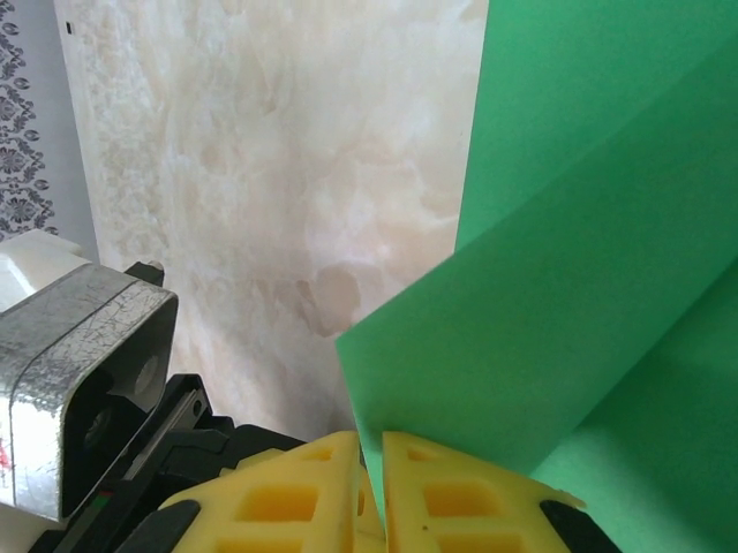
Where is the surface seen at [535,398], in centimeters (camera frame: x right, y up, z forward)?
(2.8, -2.0, 7.7)

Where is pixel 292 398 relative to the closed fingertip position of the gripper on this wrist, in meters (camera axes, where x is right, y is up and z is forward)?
(-0.034, -0.015, 0.102)

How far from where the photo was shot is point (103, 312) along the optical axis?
0.308 ft

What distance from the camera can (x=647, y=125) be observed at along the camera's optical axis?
0.068 metres

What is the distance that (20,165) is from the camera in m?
0.531

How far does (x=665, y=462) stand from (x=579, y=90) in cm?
6.9

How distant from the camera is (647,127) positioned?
68mm

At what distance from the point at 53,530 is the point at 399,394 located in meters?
0.110

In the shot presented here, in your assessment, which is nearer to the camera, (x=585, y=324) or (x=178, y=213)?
(x=585, y=324)

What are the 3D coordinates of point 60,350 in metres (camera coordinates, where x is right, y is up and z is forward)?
(-0.058, -0.013, 0.084)

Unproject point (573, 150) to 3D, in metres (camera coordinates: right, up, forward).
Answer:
(0.039, 0.025, 0.086)

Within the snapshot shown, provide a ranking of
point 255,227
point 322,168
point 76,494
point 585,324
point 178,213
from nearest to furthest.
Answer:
point 585,324
point 76,494
point 322,168
point 255,227
point 178,213

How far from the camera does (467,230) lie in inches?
4.24

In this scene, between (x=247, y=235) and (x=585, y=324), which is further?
(x=247, y=235)

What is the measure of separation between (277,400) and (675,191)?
180mm

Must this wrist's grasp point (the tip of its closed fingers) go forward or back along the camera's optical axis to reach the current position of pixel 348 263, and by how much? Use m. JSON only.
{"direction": "forward", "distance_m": 0.053}

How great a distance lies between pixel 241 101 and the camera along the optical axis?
7.24 inches

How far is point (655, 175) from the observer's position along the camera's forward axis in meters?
0.067

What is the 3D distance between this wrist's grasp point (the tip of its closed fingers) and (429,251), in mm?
52

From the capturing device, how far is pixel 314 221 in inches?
6.21

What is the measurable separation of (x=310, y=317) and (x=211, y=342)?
121mm

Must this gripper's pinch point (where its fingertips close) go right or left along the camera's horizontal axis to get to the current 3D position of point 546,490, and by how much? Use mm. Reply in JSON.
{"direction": "right", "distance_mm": 25}

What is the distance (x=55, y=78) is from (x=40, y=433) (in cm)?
59.8

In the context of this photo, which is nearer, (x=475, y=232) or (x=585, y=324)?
(x=585, y=324)

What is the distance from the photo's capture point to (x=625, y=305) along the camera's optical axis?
7.0 centimetres

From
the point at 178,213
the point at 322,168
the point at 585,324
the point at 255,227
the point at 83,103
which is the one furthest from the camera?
the point at 83,103

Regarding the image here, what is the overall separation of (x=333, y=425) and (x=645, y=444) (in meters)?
0.113
